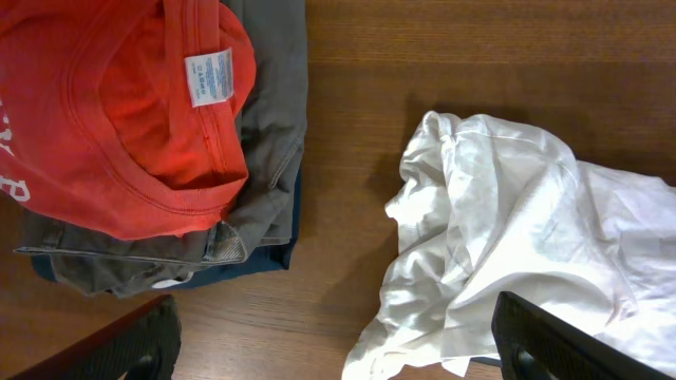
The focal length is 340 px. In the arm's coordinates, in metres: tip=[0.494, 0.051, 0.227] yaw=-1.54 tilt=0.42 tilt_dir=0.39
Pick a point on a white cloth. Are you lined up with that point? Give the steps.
White cloth: pixel (533, 223)
Where the gripper would land: (376, 211)
Offset right in the image ~ 0.120 m
Offset up in the image ~ 0.001 m
Image right, in the arm's axes = (cos(yaw), sin(yaw)) = (cos(-1.54), sin(-1.54)) = (0.031, -1.000)
Image up, in the arm's axes = (-sin(yaw), cos(yaw)) = (1.000, 0.031)
Move = offset right * image right + offset up * image up = 0.120 * (0.031, -1.000) + 0.001 * (1.000, 0.031) = (0.005, -0.120) m
Target = tip + move = (0.494, 0.051) + (0.005, -0.120) = (0.499, -0.069) m
Distance to move = sqrt(0.005**2 + (-0.120)**2) = 0.120 m
Lined up (within 0.02 m)? 0.120 >= 0.02, so no
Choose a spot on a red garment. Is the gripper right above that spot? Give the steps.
Red garment: pixel (123, 165)
Where the gripper would land: (376, 211)
Offset right in the image ~ -0.179 m
Offset up in the image ~ 0.040 m
Image right, in the arm's axes = (cos(yaw), sin(yaw)) = (cos(-1.54), sin(-1.54)) = (0.031, -1.000)
Image up, in the arm's axes = (-sin(yaw), cos(yaw)) = (1.000, 0.031)
Move = offset right * image right + offset up * image up = -0.179 * (0.031, -1.000) + 0.040 * (1.000, 0.031) = (0.034, 0.180) m
Target = tip + move = (0.494, 0.051) + (0.034, 0.180) = (0.528, 0.231) m
Distance to move = sqrt(0.034**2 + 0.180**2) = 0.183 m
Lined up (within 0.02 m)? 0.183 >= 0.02, so no
